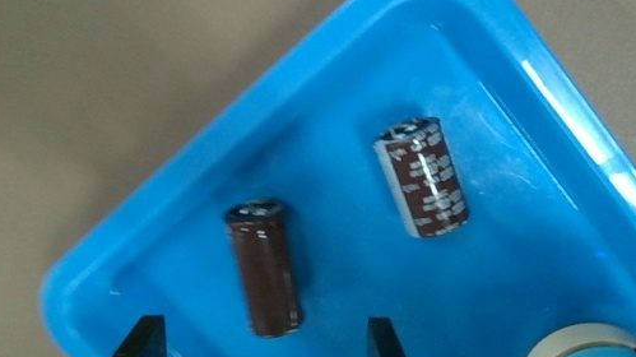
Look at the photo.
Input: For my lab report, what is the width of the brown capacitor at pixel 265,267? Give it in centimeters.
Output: Something like 2.3 centimeters.
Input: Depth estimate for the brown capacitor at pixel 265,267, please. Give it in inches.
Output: That's 8.9 inches.
